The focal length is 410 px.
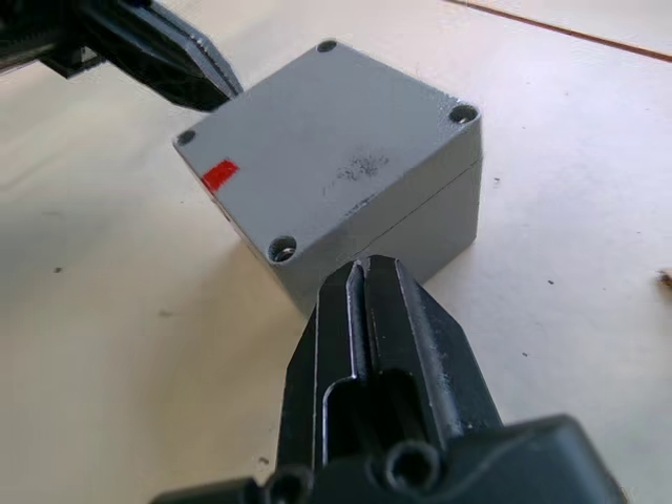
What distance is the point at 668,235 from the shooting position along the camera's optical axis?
140 mm

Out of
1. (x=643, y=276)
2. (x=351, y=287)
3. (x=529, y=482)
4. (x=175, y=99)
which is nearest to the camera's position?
(x=529, y=482)

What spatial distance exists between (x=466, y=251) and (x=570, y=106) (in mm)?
90

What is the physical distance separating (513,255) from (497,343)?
0.033m

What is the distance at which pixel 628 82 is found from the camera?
180mm

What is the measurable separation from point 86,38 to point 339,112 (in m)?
0.117

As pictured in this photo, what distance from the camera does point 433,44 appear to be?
222mm

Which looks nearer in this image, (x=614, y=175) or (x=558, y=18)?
(x=614, y=175)

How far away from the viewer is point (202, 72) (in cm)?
16.0

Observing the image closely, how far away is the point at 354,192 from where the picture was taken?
4.04 inches

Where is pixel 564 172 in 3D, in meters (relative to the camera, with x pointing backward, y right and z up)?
(-0.160, 0.090, 0.030)

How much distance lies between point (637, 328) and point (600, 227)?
38 millimetres

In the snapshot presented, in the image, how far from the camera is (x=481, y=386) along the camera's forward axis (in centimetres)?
6.4

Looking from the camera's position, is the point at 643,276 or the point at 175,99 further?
the point at 175,99

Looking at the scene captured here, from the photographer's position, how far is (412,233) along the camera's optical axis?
0.123 metres

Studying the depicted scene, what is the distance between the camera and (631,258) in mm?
136

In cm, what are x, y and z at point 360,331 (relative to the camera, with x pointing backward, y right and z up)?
(-7.6, 0.5, -1.5)

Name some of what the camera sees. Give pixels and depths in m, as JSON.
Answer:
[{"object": "lid", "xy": [324, 147], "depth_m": 0.114}]
